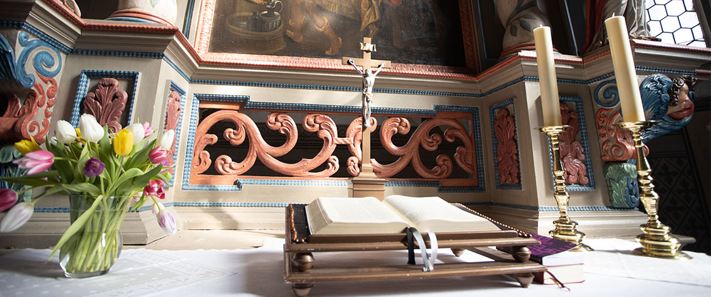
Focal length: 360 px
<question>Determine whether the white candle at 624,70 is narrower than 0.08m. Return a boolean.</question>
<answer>True</answer>
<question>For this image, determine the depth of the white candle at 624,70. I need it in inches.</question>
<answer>37.3in.</answer>
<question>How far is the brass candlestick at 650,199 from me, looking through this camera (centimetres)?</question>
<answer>93.4cm.</answer>
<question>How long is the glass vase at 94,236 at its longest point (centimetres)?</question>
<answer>17.1cm.</answer>
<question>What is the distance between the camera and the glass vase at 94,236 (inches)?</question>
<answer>27.6in.</answer>
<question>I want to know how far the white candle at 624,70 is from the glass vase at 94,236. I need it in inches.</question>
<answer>51.1in.</answer>
